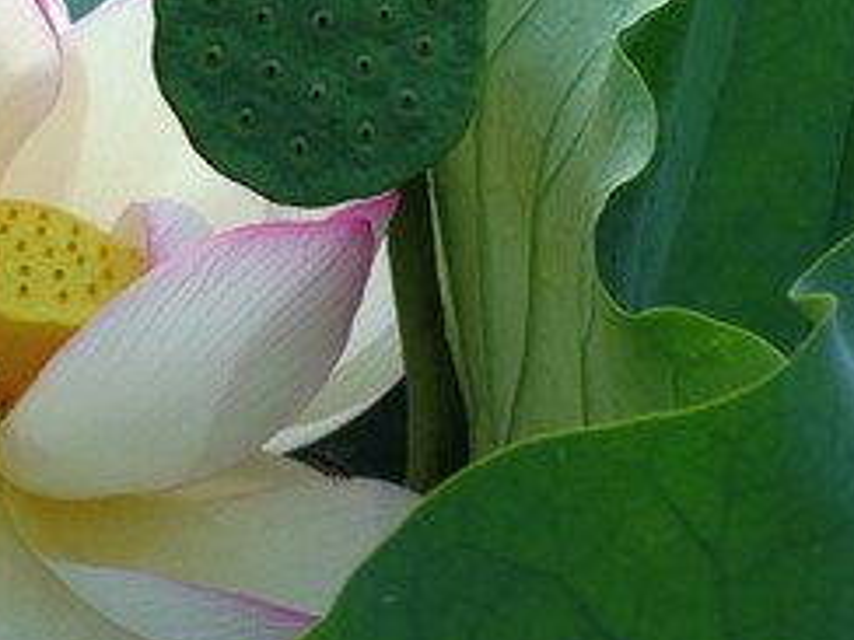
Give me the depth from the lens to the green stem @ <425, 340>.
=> The green stem @ <425, 340> has a depth from the camera of 0.886m.
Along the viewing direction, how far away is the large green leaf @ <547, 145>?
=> The camera sees the large green leaf @ <547, 145> at a depth of 0.878m.
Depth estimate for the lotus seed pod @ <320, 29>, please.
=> The camera's distance to the lotus seed pod @ <320, 29> comes out to 0.813m.
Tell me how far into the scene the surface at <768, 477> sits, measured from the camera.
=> From the lens, the surface at <768, 477> is about 0.790m away.
